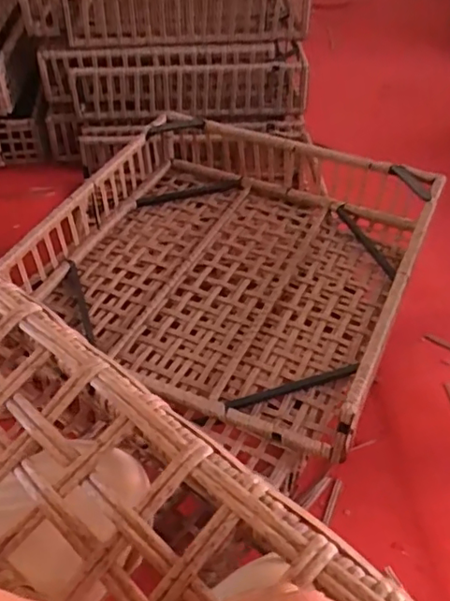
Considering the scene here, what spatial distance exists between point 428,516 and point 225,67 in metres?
1.289

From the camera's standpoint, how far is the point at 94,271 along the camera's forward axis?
3.895 ft

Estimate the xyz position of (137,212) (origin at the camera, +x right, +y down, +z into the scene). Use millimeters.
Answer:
(-195, -191, 1318)

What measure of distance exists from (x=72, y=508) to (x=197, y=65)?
159.0cm

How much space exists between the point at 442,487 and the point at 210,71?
125.3 centimetres

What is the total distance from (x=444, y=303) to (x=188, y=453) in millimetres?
1211

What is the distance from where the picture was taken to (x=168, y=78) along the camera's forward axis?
5.483ft

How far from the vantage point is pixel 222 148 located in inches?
65.31

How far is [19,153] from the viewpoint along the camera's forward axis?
1.735 metres

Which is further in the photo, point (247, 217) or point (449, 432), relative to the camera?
point (247, 217)

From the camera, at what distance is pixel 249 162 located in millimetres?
1700

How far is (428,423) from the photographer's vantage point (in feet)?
3.645

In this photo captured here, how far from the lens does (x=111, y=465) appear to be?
1.027 ft

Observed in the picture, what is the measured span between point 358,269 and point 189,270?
34.7 cm

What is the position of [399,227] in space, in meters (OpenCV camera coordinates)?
(0.384, -0.159, 1.304)

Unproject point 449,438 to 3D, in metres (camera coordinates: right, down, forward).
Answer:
(0.424, 0.261, 1.087)

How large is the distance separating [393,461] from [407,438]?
6.6 cm

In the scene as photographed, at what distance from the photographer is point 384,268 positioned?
3.973 feet

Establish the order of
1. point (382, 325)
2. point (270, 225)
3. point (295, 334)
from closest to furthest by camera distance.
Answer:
point (382, 325) < point (295, 334) < point (270, 225)

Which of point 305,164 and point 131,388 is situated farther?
point 305,164

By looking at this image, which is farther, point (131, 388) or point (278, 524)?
point (131, 388)

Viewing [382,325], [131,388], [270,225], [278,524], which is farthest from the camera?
[270,225]

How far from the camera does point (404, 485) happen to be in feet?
3.289
